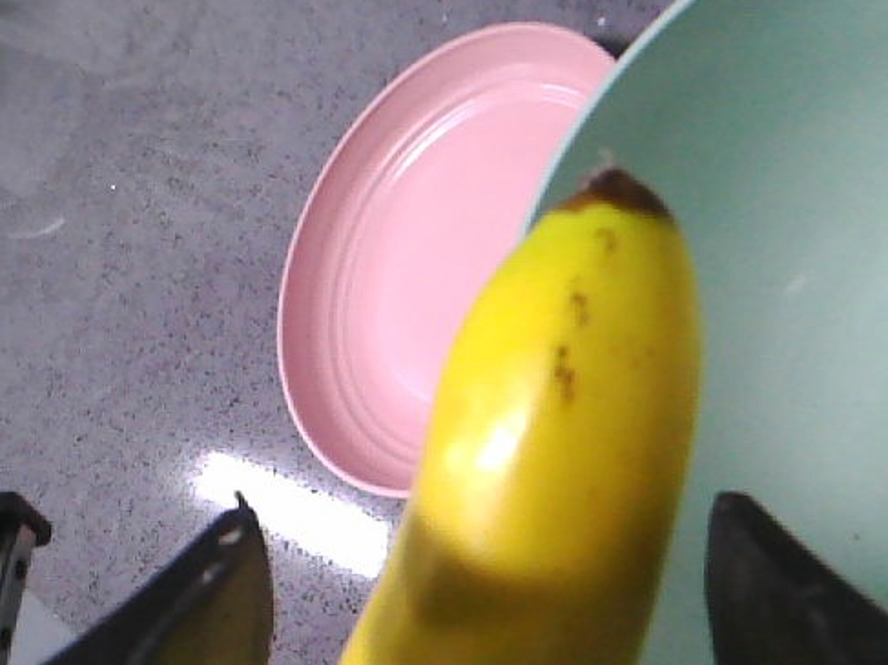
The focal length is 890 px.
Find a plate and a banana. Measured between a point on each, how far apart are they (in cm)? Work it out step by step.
Plate: at (423, 194), depth ≈ 40.5 cm
Banana: at (489, 660), depth ≈ 10.4 cm
Difference across the image ≈ 10.0 cm
Depth difference = 40.5 - 10.4 = 30.1 cm
Distance = sqrt(difference across the image^2 + depth difference^2) = sqrt(10.0^2 + 30.1^2) = 31.7 cm
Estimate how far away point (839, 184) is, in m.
0.25
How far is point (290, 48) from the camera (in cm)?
53.9
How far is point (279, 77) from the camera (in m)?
0.54
